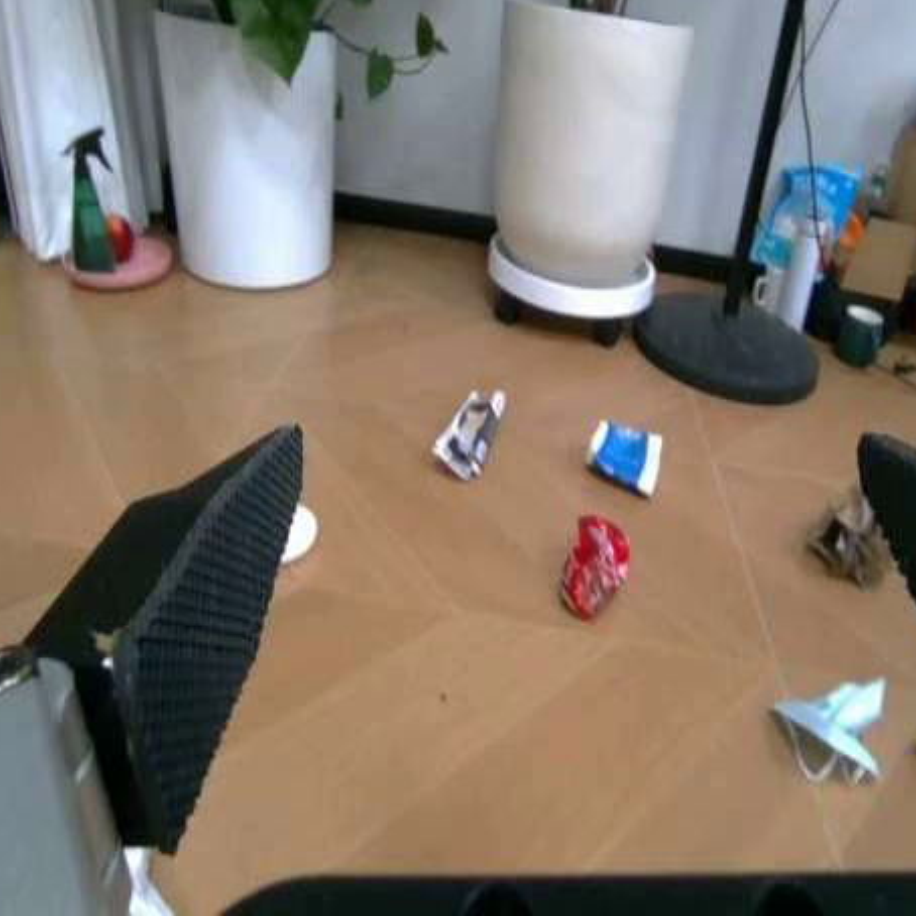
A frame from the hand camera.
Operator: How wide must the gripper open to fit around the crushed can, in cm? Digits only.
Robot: 8.2
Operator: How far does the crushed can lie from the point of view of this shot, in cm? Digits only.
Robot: 83.6
